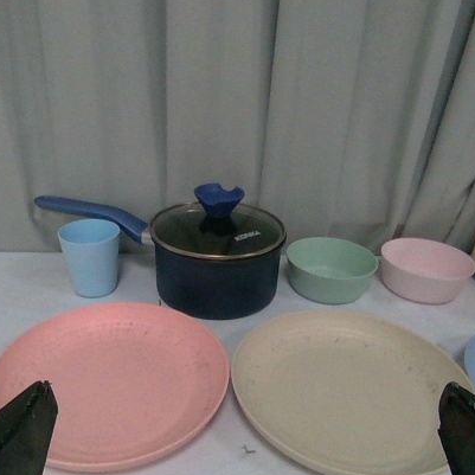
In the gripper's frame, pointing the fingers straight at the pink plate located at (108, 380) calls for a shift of 0.09 meters to the left and 0.25 meters down.
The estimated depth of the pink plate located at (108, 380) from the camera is 0.48 meters.
